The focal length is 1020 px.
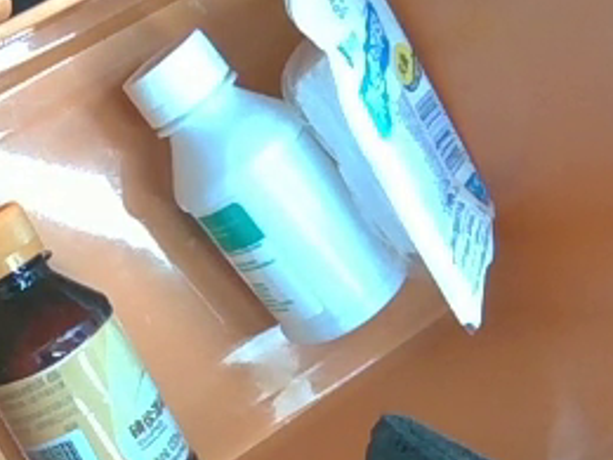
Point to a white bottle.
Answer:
(260,187)

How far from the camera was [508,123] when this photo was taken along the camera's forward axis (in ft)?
1.166

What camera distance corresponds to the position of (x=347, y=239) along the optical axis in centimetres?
31.2

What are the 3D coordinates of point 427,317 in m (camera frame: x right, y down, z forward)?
(0.041, 0.032, 0.380)

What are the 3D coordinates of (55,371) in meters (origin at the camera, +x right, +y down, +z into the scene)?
(-0.067, 0.038, 0.266)

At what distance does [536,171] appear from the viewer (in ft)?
1.165

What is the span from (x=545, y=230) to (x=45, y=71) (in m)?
0.172

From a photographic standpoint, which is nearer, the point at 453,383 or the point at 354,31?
the point at 354,31

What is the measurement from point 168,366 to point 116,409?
0.056 meters

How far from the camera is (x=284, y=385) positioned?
35.1 centimetres

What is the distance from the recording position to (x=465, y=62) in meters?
0.356

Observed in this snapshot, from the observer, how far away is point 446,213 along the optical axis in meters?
0.316

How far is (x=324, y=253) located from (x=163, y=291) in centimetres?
5.6

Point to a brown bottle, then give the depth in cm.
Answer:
(74, 399), 26.8 cm

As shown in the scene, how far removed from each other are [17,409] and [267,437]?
0.104m

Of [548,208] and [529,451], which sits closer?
[529,451]

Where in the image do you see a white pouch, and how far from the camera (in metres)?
[394, 126], 0.302 metres

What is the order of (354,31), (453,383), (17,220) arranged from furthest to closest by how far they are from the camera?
(453,383)
(354,31)
(17,220)

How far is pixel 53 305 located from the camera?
10.71 inches

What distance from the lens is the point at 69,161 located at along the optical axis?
0.314 m
